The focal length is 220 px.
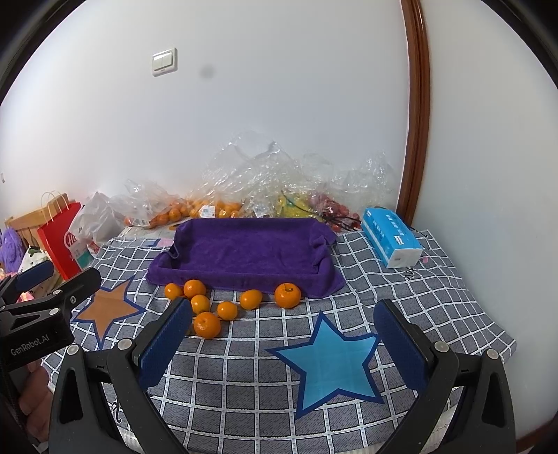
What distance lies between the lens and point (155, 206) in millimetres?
504

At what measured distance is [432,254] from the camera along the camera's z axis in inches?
17.96

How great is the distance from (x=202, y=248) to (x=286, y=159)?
1.138 feet

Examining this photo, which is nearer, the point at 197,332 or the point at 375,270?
the point at 197,332

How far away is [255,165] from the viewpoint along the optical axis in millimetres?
590

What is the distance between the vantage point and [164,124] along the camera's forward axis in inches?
20.85

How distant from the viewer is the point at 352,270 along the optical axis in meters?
0.420

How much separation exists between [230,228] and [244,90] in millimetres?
396

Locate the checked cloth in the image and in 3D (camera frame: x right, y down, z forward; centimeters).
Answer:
[244, 402], at (-4.8, 20.6, 21.0)

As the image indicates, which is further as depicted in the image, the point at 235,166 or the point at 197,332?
the point at 235,166

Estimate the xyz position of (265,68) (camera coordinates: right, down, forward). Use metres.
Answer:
(-0.050, -0.477, 0.469)

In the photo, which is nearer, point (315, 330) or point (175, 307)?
point (175, 307)

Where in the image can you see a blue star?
(330, 362)

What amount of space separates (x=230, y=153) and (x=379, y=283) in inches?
18.64

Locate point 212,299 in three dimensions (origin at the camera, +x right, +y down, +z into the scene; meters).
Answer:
(-0.127, 0.110, 0.361)

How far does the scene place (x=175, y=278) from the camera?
37.1 cm

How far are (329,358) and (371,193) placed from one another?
0.502m

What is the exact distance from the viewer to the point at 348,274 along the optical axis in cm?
41.1

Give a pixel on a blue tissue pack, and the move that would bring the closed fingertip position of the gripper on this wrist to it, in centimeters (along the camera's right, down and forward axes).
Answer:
(392,236), offset (22.7, -3.9, 27.7)

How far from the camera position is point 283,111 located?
54.1 centimetres
